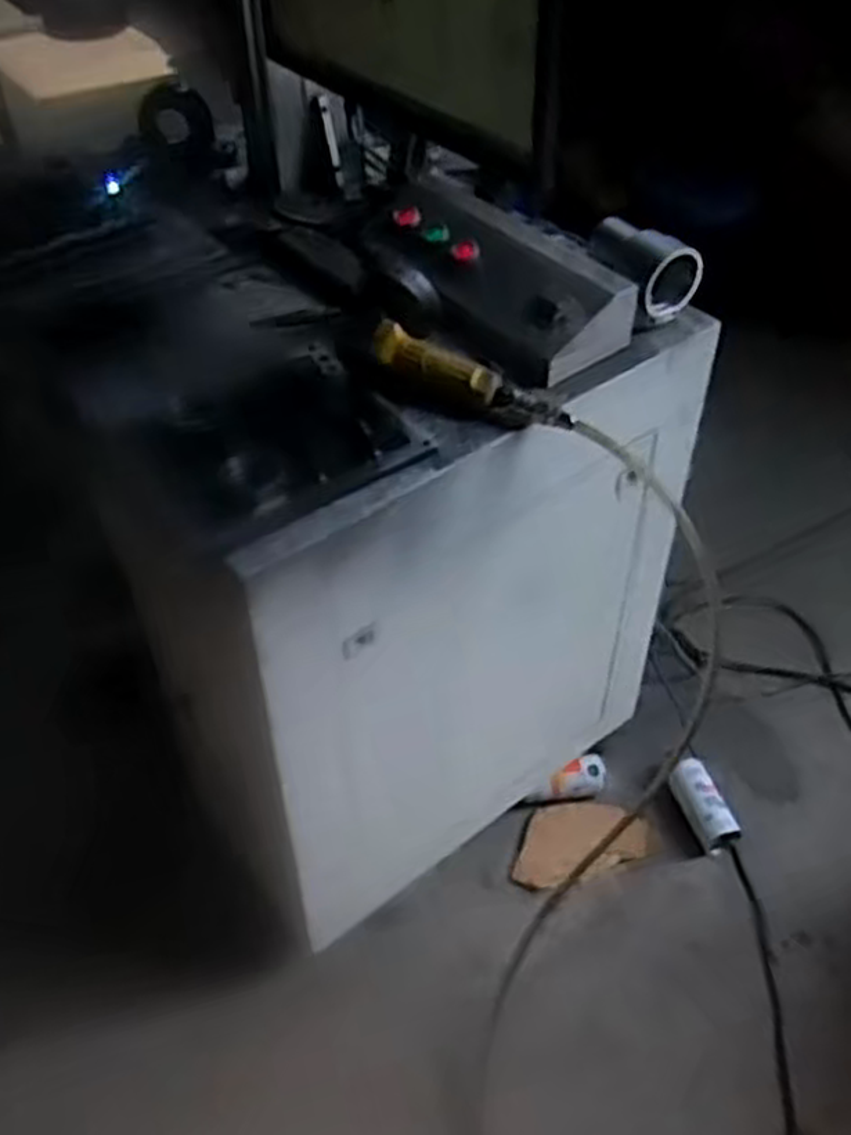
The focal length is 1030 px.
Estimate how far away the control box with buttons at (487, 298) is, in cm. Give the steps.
Edges: (385, 201), (621, 350)
Physical size across the view ≈ 29.4 cm
Size in the image = √((621 − 385)² + (350 − 201)²) = 279 px
Depth = focal length × physical size ÷ size in the image = 1030 × 29.4 ÷ 279 = 108.5 cm
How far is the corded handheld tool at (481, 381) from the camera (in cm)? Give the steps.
Edges: (372, 331), (573, 428)
Physical size across the view ≈ 20.8 cm
Size in the image = √((573 − 372)² + (428 − 331)²) = 223 px
Depth = focal length × physical size ÷ size in the image = 1030 × 20.8 ÷ 223 = 96.1 cm
